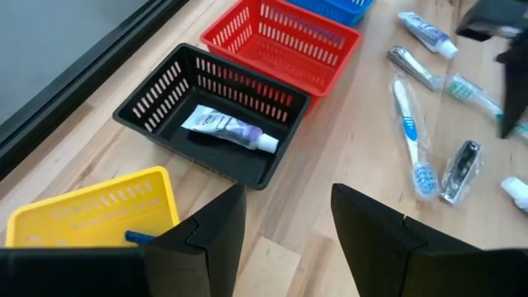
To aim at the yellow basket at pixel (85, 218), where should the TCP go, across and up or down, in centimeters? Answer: left 16.0 cm, down 7.2 cm
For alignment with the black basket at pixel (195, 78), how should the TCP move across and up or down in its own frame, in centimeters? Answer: left 9.4 cm, up 2.8 cm
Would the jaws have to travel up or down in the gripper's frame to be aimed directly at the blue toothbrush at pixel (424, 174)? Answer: down
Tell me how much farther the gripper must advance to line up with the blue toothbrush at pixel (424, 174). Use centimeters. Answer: 15.3 cm
